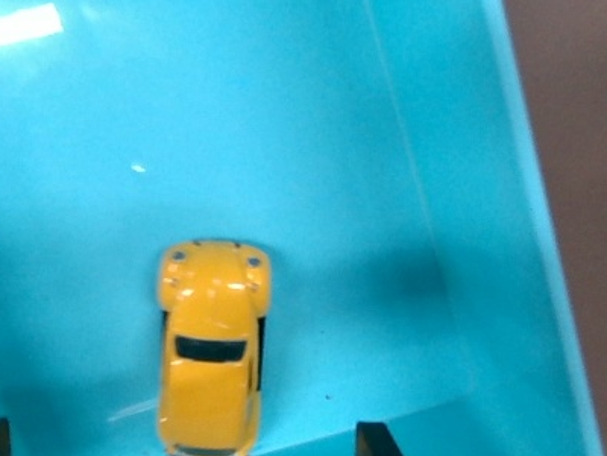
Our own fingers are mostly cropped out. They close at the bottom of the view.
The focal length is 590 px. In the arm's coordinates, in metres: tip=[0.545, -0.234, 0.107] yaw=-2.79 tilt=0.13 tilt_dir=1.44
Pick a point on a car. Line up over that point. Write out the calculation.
Car: at (214, 283)
Going straight down, the gripper lands at: (209, 325)
Gap right in the image ≈ 0.001 m
Gap up in the image ≈ 0.015 m
Image right, in the arm's axes = (cos(yaw), sin(yaw)) = (cos(-2.79), sin(-2.79)) = (-0.939, -0.344)
Image up, in the arm's axes = (-sin(yaw), cos(yaw)) = (0.344, -0.939)
Move = gap right × image right + gap up × image up = 0.001 × (-0.939, -0.344) + 0.015 × (0.344, -0.939) = (0.004, -0.014) m
New position = tip + move = (0.545, -0.234) + (0.004, -0.014) = (0.549, -0.248) m
Distance to move = √(0.004² + (-0.014)²) = 0.015 m
Lined up to begin with (within 0.02 m)? 0.015 < 0.02, so yes
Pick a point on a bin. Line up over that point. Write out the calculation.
Bin: at (26, 73)
Going straight down, the gripper lands at: (209, 325)
Gap right in the image ≈ -0.077 m
Gap up in the image ≈ 0.100 m
Image right, in the arm's axes = (cos(yaw), sin(yaw)) = (cos(-2.79), sin(-2.79)) = (-0.939, -0.344)
Image up, in the arm's axes = (-sin(yaw), cos(yaw)) = (0.344, -0.939)
Move = gap right × image right + gap up × image up = -0.077 × (-0.939, -0.344) + 0.100 × (0.344, -0.939) = (0.107, -0.067) m
New position = tip + move = (0.545, -0.234) + (0.107, -0.067) = (0.652, -0.301) m
Distance to move = √(0.107² + (-0.067)²) = 0.126 m
Lined up to begin with (within 0.02 m)? 0.126 ≥ 0.02, so no
